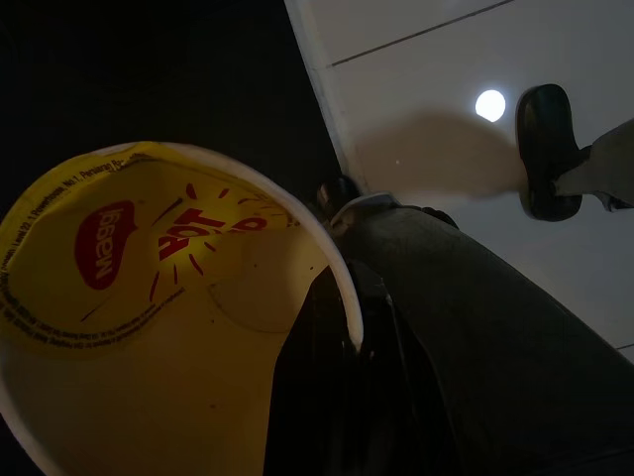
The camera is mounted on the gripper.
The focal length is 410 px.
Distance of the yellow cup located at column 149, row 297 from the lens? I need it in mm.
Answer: 126
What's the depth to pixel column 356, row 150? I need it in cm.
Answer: 58.5
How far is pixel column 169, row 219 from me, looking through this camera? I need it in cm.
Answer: 11.5
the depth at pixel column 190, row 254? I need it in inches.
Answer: 5.6
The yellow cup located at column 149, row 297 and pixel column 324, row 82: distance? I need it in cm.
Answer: 49.8
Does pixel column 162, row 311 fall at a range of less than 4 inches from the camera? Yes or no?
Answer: No.
